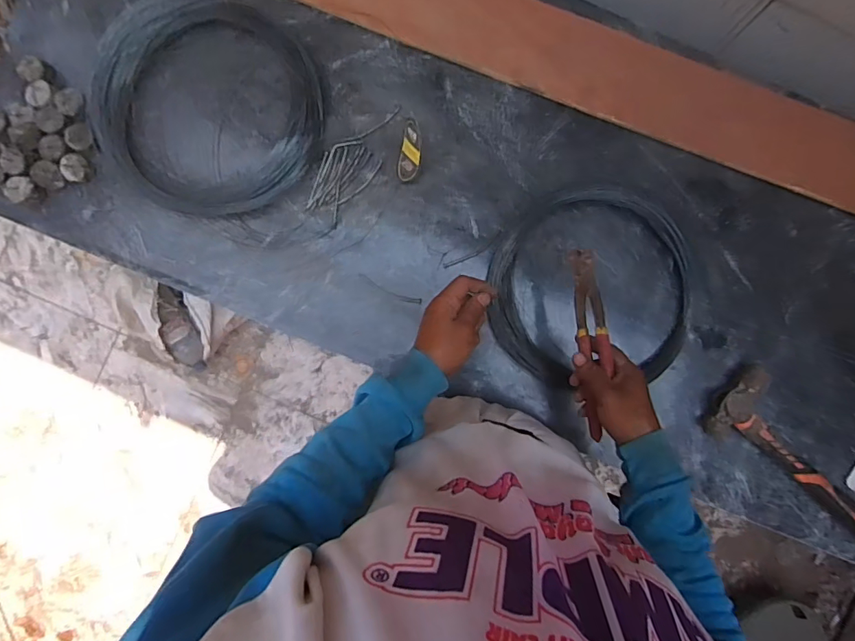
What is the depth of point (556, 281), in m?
0.680
